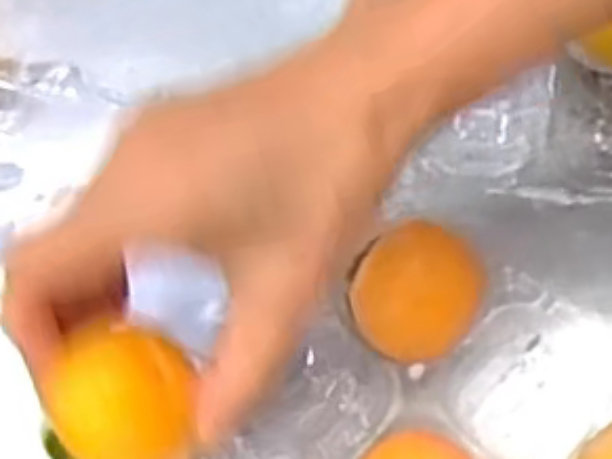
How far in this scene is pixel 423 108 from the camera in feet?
1.12

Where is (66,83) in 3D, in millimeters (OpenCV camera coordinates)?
(-84, -52, 433)

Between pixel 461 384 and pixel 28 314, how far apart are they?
17.0cm

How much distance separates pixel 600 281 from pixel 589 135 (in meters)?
0.06

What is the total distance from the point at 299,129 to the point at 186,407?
8.6 cm

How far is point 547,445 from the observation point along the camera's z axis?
43.0 centimetres

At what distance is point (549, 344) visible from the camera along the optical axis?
1.452ft

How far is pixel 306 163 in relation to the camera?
33.7cm

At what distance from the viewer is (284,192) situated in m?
0.34

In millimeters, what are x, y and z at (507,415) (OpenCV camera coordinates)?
(73, 67, 435)

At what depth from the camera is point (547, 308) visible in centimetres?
44.5

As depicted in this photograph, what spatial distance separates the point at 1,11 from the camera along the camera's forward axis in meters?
0.44

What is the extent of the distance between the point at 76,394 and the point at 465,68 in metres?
0.14

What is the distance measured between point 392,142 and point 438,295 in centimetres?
7.9

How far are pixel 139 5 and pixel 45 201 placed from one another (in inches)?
3.42

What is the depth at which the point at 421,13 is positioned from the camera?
0.34 m

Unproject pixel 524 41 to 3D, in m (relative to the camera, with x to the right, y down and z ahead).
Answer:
(0.062, -0.053, 0.342)

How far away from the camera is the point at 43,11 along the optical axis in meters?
0.45
